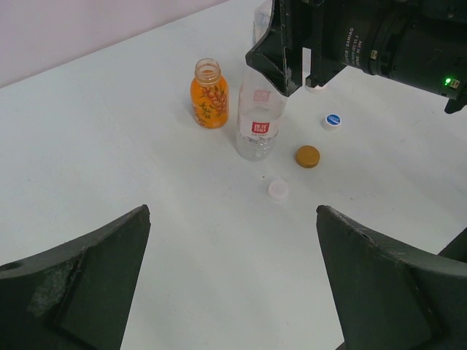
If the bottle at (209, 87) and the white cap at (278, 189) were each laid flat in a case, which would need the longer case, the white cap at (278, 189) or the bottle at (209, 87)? the bottle
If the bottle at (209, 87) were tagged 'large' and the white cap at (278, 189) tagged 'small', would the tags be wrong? no
